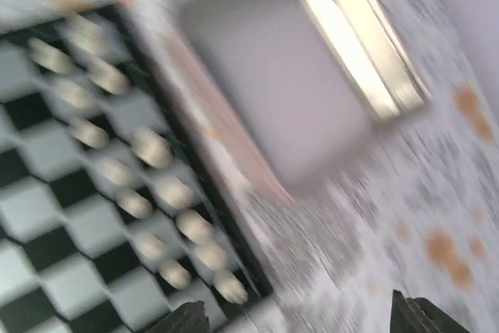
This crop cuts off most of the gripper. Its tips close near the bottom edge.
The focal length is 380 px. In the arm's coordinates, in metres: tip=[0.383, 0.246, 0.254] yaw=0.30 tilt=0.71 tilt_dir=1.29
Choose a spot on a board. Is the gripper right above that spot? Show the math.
Board: pixel (52, 212)
Going straight down, the gripper lands at: (192, 265)
Error right in the image ≈ -0.099 m
Error up in the image ≈ 0.041 m
Image right, in the arm's axes = (cos(yaw), sin(yaw)) = (cos(0.30), sin(0.30)) = (0.955, 0.296)
Image up, in the arm's axes = (-sin(yaw), cos(yaw)) = (-0.296, 0.955)
Move = error right * image right + error up * image up = -0.099 * (0.955, 0.296) + 0.041 * (-0.296, 0.955) = (-0.107, 0.010) m
Goal = tip + move = (0.383, 0.246) + (-0.107, 0.010) = (0.276, 0.256) m
Length of the move = sqrt((-0.107)^2 + 0.010^2) = 0.107 m
Lined up (within 0.02 m)? 0.107 >= 0.02, so no
